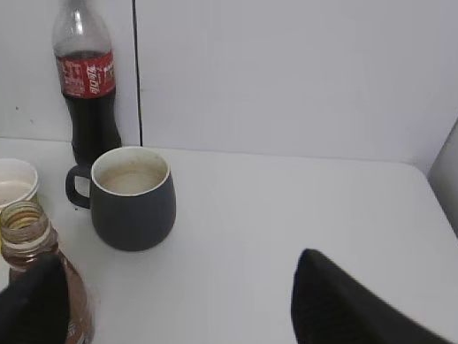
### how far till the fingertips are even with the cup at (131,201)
26.2 centimetres

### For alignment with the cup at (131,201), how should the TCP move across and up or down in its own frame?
left by 4.3 centimetres, down by 9.5 centimetres

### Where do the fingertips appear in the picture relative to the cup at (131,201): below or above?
below

